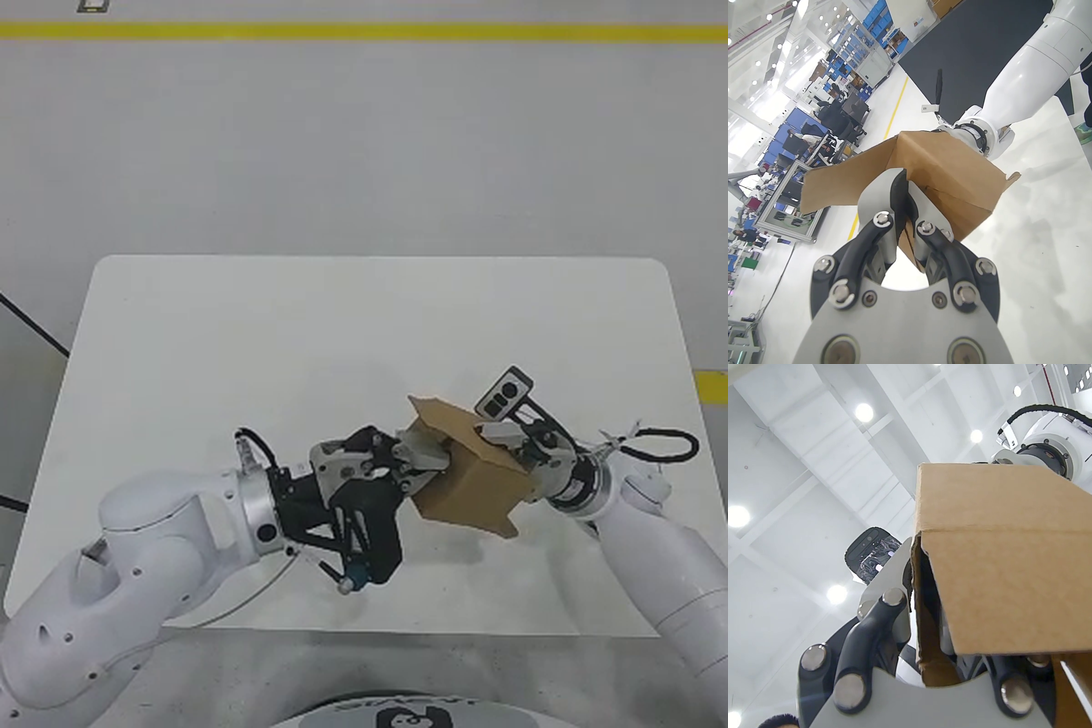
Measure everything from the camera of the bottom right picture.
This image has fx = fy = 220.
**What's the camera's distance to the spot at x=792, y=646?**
The camera is 3.34 metres from the spot at x=792, y=646.

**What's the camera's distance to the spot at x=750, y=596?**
The camera is 3.08 metres from the spot at x=750, y=596.

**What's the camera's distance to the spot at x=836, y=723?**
The camera is 0.06 metres from the spot at x=836, y=723.

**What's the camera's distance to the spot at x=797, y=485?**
The camera is 3.11 metres from the spot at x=797, y=485.

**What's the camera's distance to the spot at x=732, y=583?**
The camera is 2.98 metres from the spot at x=732, y=583.

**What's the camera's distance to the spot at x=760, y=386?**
The camera is 2.69 metres from the spot at x=760, y=386.

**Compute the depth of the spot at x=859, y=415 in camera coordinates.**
Maybe 3.43 metres.

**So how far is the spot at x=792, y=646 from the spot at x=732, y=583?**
The distance is about 1.16 metres.

